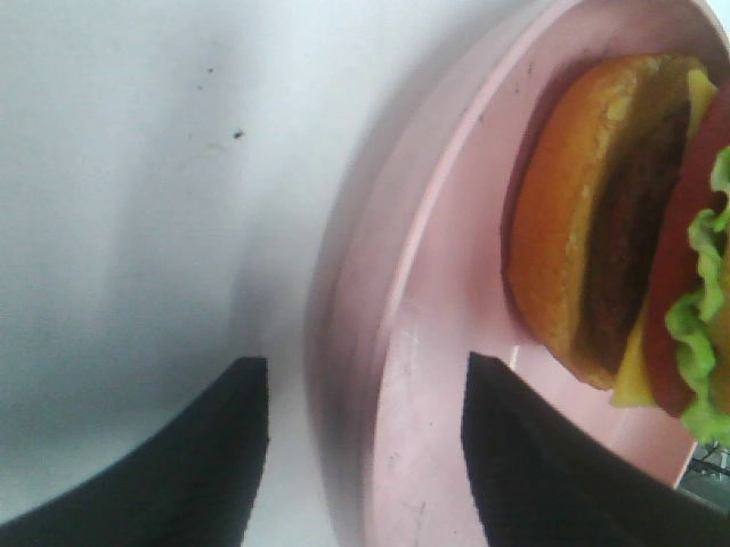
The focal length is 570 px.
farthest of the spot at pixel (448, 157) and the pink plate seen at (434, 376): pink plate seen at (434, 376)
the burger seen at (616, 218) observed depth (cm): 14.4
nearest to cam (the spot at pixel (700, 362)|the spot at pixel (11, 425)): spot at pixel (11, 425)
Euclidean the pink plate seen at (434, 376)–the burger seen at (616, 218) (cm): 6.6
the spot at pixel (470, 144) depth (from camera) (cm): 15.5
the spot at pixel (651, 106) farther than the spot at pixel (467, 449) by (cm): 2.2
